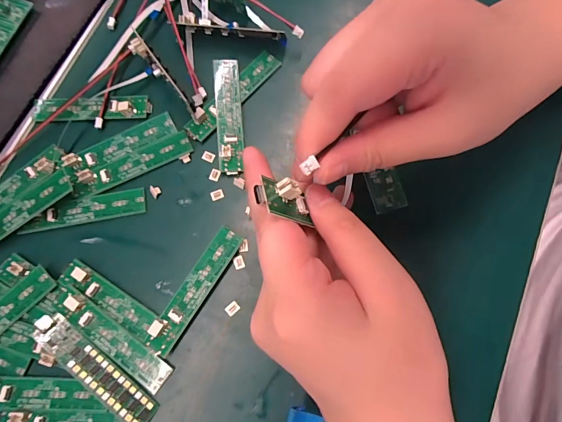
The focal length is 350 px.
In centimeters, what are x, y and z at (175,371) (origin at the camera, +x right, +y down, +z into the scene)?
(-6.4, 9.6, 21.1)

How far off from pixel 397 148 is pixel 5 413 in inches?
10.05

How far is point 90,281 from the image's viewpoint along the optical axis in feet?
0.719

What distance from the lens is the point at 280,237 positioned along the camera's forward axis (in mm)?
137

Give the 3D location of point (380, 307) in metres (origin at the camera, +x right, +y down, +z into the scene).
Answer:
(0.036, 0.035, 0.127)

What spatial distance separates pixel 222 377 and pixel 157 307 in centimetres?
5.8

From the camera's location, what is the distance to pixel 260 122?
0.247 meters

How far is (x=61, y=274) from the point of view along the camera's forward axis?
222mm

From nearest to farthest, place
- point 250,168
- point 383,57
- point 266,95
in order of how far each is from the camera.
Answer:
point 383,57, point 250,168, point 266,95

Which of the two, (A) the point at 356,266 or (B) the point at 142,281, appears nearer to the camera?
(A) the point at 356,266

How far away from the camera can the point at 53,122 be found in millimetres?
250

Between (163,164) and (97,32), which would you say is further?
(97,32)

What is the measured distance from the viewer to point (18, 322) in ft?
0.702

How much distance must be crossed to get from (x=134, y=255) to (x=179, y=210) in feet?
0.133

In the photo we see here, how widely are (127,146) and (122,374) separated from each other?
0.146m

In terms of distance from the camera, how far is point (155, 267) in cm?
22.6

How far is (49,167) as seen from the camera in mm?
236

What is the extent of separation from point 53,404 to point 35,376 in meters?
0.020

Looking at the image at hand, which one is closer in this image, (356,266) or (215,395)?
(356,266)

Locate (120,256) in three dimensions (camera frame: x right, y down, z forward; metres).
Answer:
(-0.105, 0.029, 0.229)

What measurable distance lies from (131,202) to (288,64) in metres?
0.149

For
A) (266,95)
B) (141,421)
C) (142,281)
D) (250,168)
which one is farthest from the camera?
(266,95)

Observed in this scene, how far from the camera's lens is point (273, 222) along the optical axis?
13.9cm
